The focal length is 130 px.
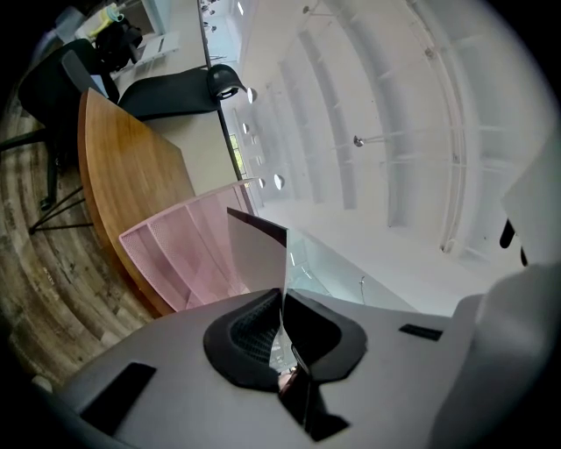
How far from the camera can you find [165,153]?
39.3 centimetres

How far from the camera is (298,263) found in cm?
404.2
